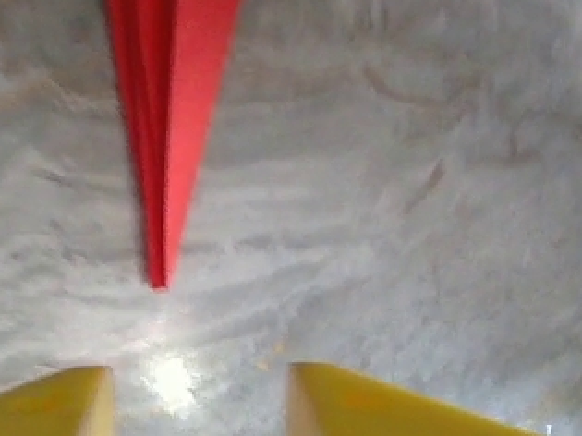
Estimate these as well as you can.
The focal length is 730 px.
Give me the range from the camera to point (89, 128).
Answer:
That's 6.4 in.
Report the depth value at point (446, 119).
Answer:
Roughly 10.1 in.
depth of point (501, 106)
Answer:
Roughly 10.9 in from the viewpoint.
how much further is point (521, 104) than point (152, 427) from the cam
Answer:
Point (521, 104) is 3.9 in farther back.
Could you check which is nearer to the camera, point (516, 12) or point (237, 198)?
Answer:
Going with point (237, 198).
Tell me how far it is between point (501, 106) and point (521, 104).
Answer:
Roughly 0.6 in.
